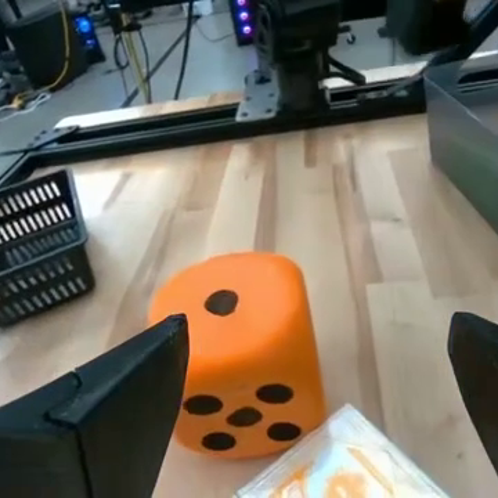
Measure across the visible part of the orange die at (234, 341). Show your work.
Actual size ≈ 10.6 cm
Opposite edges: (218, 256), (256, 456)
Apparent size = sqrt((256 - 218)^2 + (456 - 256)^2) = 204 px
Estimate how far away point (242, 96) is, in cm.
60.0
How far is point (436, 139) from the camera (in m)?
0.416
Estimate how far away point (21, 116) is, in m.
3.596
